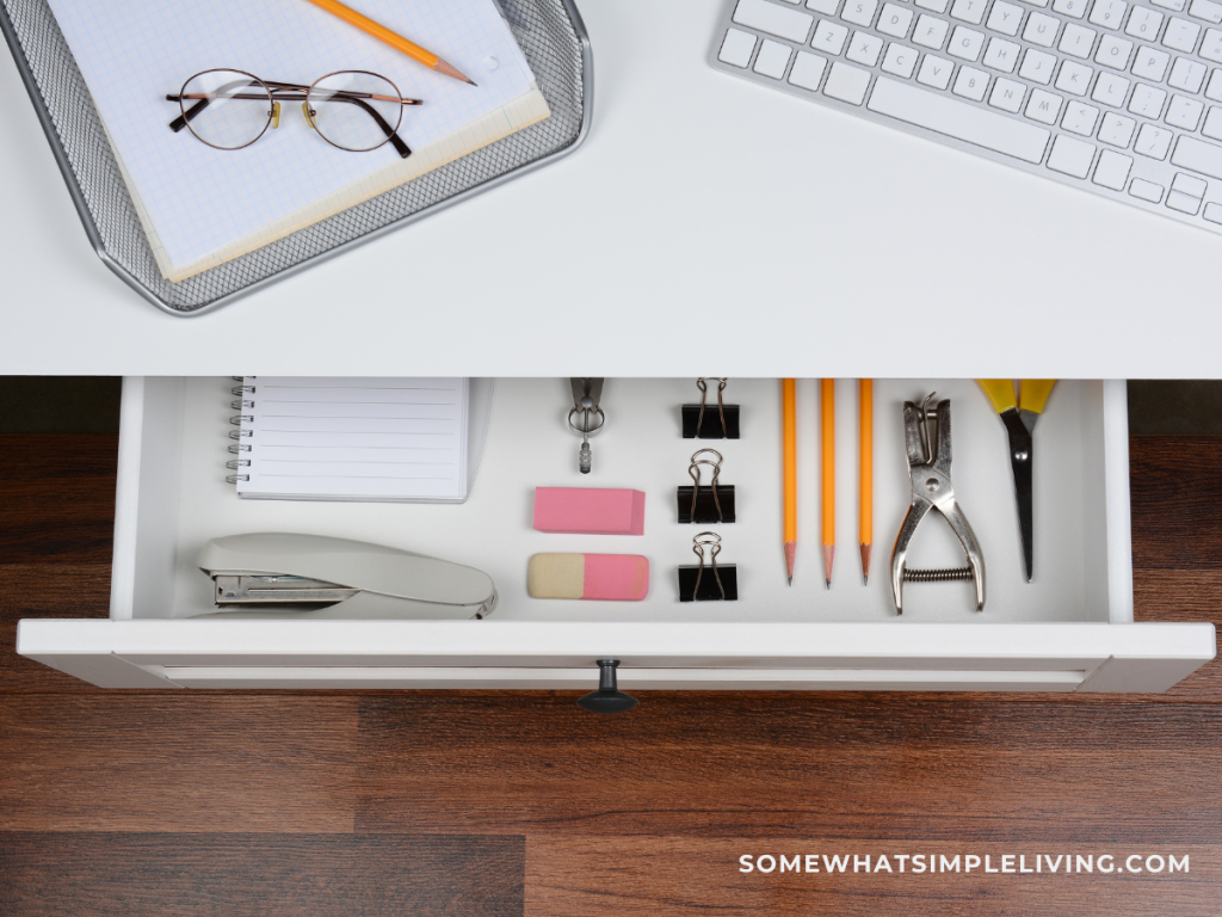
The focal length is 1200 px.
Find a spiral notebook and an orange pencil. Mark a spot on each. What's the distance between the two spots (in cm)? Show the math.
Spiral notebook: pixel (357, 439), depth ~ 67.3 cm
Orange pencil: pixel (828, 474), depth ~ 66.6 cm
Offset across the image ~ 26.3 cm
Depth offset = 67.3 - 66.6 = 0.7 cm
Straight-line distance = sqrt(offset across the image**2 + depth offset**2) = sqrt(26.3**2 + 0.7**2) = 26.3 cm
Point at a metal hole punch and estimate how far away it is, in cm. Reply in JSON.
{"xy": [932, 498], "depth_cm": 66.2}
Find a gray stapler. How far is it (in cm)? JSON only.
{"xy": [341, 579], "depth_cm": 63.0}
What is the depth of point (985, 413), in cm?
67.6
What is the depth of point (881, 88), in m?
0.55
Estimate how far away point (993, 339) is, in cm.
54.1
